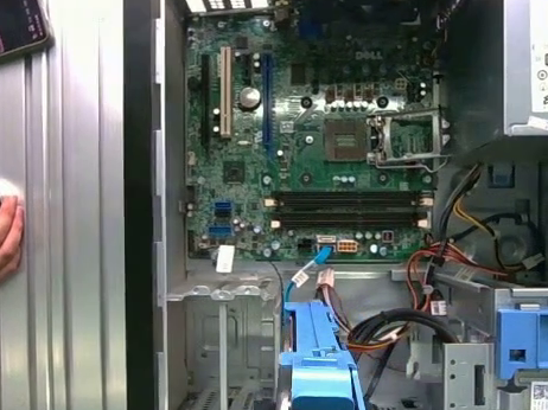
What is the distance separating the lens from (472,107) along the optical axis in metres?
0.380

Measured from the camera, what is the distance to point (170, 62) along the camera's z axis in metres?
0.432

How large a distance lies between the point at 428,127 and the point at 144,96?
275 millimetres

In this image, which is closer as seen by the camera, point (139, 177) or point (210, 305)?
point (139, 177)

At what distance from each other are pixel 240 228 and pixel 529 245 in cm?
28.7

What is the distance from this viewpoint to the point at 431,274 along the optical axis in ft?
1.427

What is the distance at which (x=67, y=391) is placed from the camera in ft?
1.601

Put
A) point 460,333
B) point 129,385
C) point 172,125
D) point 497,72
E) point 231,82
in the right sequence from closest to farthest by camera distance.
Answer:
point 129,385
point 497,72
point 460,333
point 172,125
point 231,82

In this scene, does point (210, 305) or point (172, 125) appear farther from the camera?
point (210, 305)

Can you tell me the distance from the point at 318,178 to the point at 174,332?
20.3cm

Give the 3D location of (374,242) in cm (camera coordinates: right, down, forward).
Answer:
(9.8, 3.7, 45.7)

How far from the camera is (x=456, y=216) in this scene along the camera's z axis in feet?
1.516

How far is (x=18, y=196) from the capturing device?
500 millimetres

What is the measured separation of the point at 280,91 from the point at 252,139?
0.179 ft

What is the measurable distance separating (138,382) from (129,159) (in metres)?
0.150

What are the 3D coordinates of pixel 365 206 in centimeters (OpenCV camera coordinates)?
(9.0, 0.2, 45.8)

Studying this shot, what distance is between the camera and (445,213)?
1.464 feet

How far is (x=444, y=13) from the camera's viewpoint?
447 mm

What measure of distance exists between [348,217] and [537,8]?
225 mm

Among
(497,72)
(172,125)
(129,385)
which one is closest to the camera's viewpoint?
(129,385)

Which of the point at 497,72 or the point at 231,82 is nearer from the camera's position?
the point at 497,72

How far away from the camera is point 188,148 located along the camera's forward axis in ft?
1.552

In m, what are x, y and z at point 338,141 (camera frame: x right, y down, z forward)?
(0.063, -0.062, 0.466)
